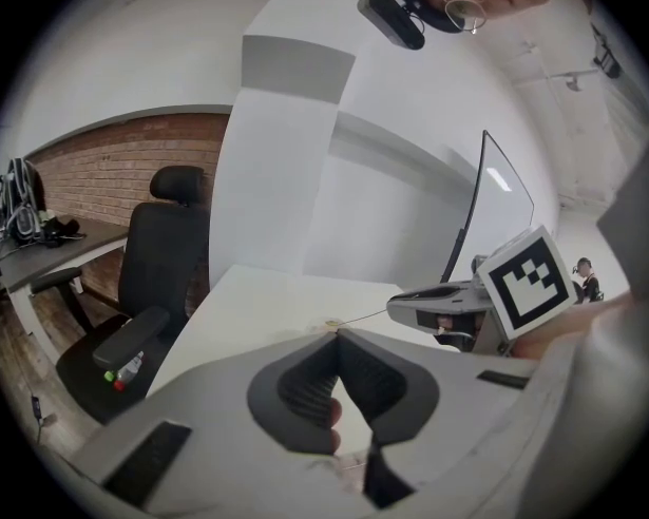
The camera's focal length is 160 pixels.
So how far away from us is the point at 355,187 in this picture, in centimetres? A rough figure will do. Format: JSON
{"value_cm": 75}
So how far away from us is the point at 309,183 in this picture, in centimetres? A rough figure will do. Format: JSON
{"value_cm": 55}
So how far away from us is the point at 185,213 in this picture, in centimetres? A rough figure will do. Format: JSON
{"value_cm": 57}
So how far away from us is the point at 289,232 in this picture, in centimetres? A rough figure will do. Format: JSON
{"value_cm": 61}
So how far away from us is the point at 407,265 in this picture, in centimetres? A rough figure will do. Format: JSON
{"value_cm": 97}
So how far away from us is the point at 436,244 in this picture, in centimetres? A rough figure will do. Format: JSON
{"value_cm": 96}
